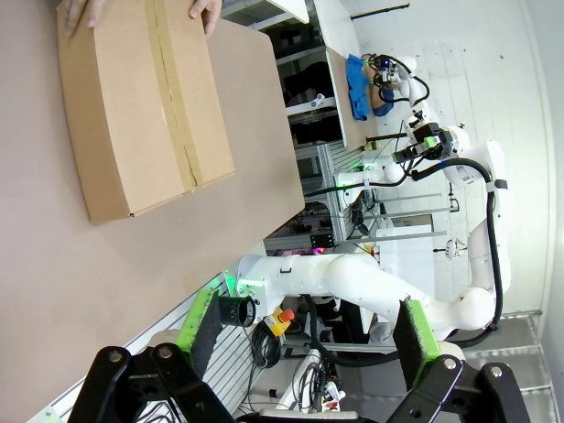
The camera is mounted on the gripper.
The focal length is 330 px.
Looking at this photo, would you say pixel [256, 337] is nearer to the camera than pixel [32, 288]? no
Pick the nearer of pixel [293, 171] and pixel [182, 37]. pixel [182, 37]
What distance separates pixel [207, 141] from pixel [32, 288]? roughly 35.7 cm
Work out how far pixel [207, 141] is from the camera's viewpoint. roughly 53.8 cm
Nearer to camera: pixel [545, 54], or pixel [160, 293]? pixel [160, 293]
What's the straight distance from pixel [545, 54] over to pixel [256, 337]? roughly 308.8 cm
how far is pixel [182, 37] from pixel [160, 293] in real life roughly 44.2 cm
